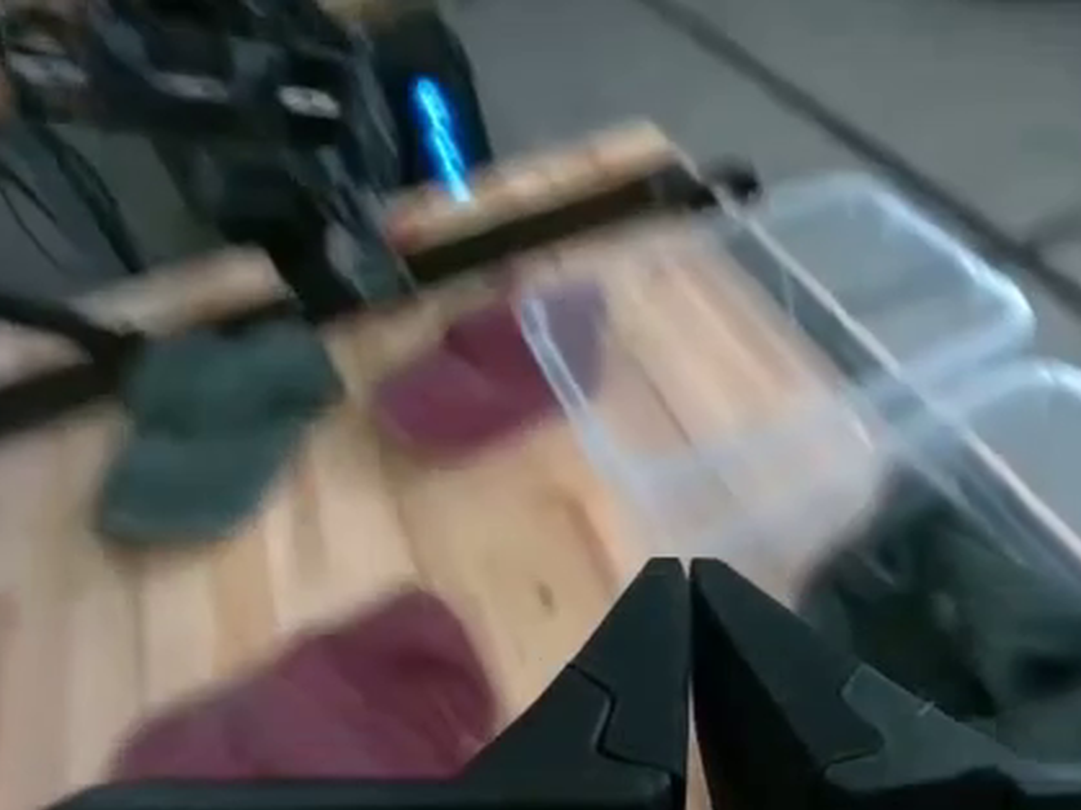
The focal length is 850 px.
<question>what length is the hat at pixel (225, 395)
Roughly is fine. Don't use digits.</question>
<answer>twenty centimetres</answer>
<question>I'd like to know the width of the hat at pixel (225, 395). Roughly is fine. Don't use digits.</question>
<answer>fourteen centimetres</answer>
